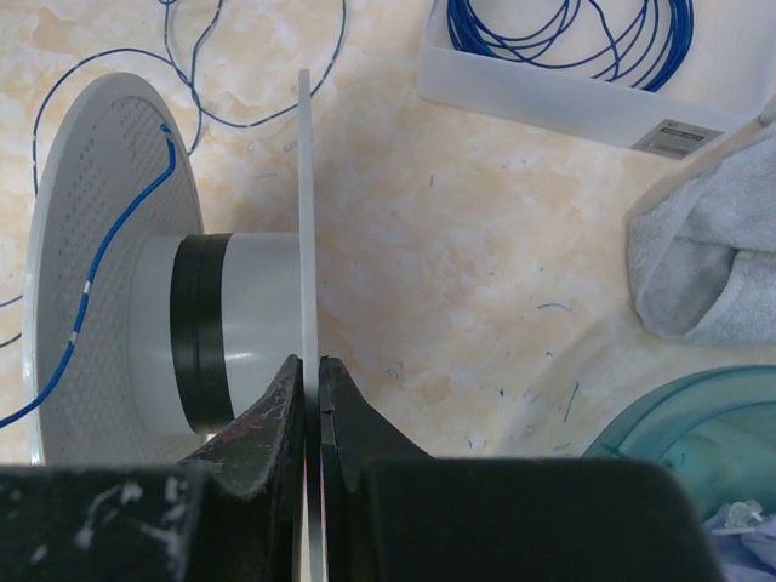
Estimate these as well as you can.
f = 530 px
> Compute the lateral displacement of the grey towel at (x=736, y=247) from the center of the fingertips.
22.4 centimetres to the right
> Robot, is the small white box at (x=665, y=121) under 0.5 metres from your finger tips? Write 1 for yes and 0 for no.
1
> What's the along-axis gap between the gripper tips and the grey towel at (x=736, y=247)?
Around 12.0 centimetres
